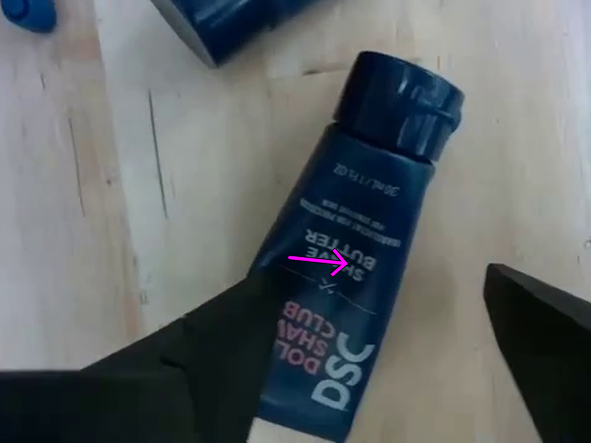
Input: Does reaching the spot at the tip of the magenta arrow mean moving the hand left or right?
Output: I'm going with left.
